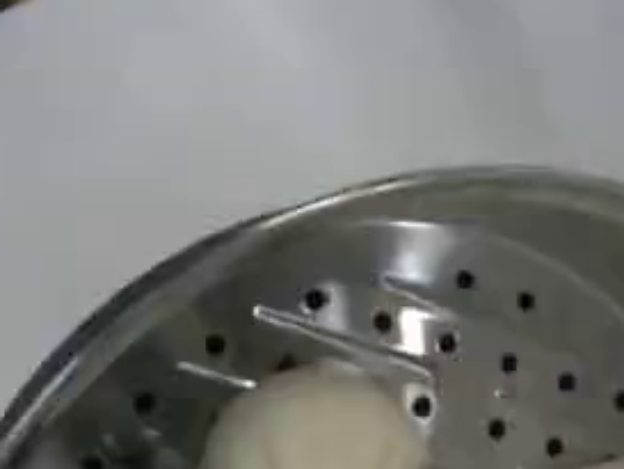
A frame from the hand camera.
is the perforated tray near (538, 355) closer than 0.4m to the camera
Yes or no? yes
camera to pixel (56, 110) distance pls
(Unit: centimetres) 36.5cm
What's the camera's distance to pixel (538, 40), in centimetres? 45.0cm
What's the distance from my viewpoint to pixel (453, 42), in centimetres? 43.3cm
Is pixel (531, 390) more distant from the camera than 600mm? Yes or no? no
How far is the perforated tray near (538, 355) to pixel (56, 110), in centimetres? 25.1cm
